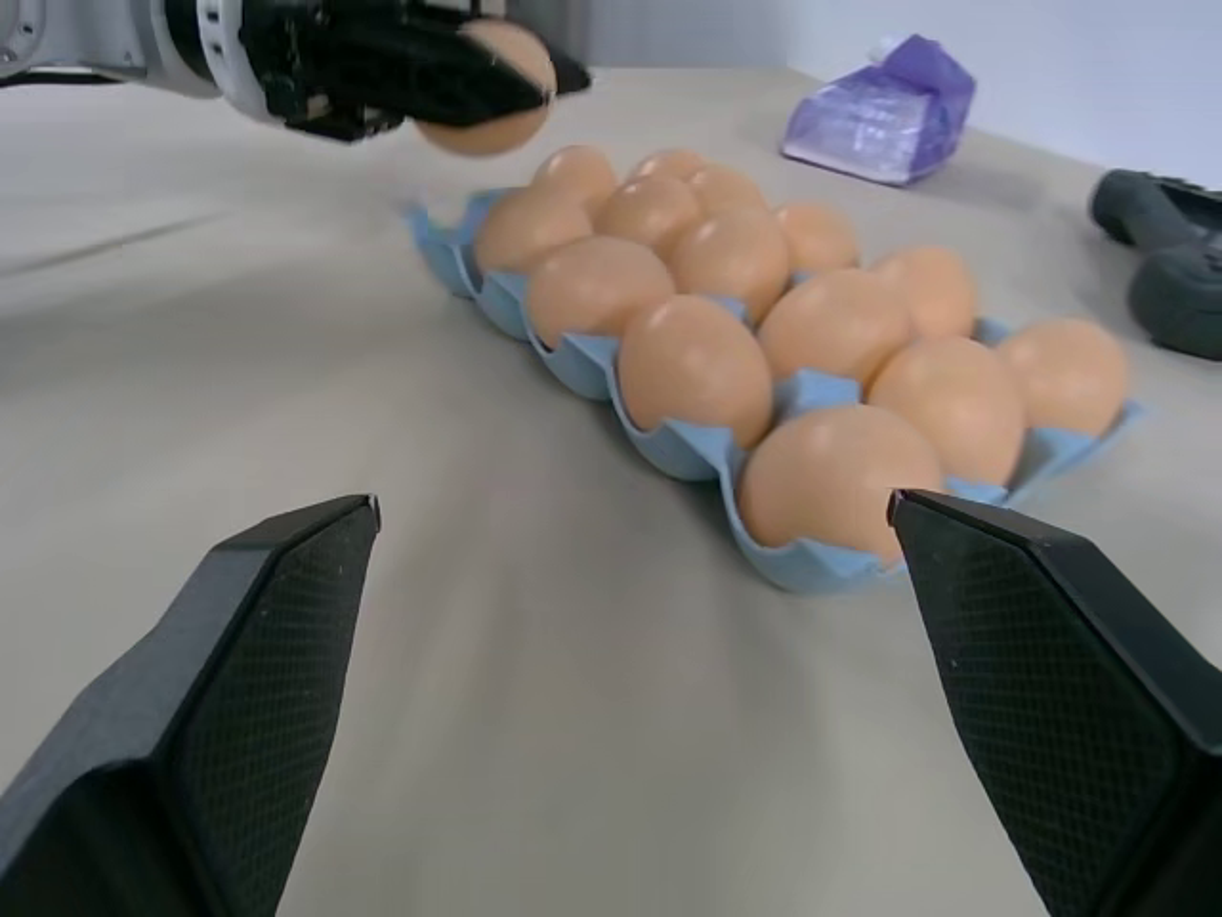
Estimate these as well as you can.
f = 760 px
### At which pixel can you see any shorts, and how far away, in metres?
not in view

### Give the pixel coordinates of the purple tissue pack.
(883, 109)

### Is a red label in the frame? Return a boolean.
false

